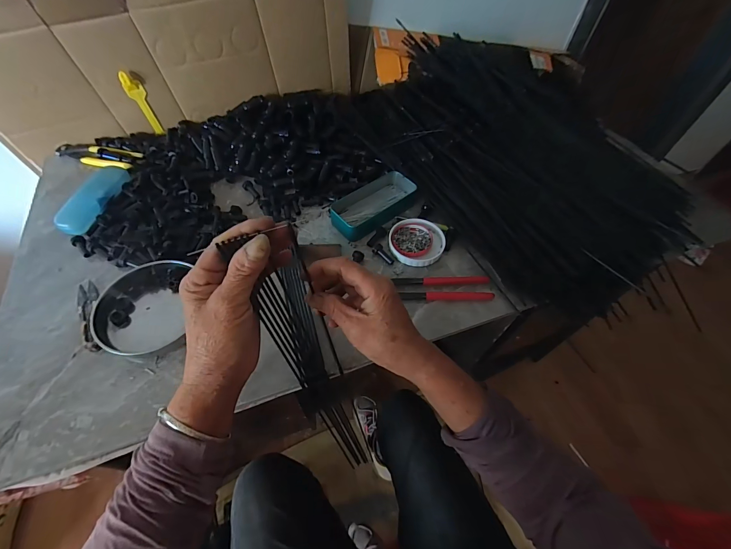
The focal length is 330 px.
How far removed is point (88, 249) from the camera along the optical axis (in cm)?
51.0

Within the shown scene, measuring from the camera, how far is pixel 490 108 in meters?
0.604

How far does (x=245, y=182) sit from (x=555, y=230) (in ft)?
1.716

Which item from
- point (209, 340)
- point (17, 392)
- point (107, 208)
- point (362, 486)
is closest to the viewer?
point (209, 340)

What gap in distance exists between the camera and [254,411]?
1.058 m

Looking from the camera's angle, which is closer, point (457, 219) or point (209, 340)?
point (209, 340)

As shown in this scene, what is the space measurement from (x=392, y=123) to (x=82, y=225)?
22.40 inches

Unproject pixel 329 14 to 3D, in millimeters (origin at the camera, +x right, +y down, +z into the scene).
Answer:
(-70, -499, 630)

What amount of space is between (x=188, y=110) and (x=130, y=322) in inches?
18.90

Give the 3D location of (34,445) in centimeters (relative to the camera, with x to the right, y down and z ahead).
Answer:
(-36.3, 18.7, 35.9)

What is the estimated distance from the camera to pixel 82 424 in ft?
1.230

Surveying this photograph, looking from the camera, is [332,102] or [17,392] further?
[332,102]

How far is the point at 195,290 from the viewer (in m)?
0.254

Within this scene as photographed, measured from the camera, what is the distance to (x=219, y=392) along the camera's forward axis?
250mm

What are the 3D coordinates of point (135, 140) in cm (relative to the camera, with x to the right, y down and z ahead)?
(-47.5, -27.7, 67.9)

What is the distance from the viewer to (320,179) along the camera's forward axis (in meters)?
0.604

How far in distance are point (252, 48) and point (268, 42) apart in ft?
0.112

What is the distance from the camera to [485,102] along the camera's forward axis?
0.611 metres

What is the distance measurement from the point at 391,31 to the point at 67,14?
575 mm

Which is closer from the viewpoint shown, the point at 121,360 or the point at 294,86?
the point at 121,360

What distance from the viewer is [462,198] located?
55.8cm

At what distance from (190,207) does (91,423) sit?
34.1cm

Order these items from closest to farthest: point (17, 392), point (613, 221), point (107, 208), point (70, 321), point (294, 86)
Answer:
point (17, 392), point (70, 321), point (613, 221), point (107, 208), point (294, 86)
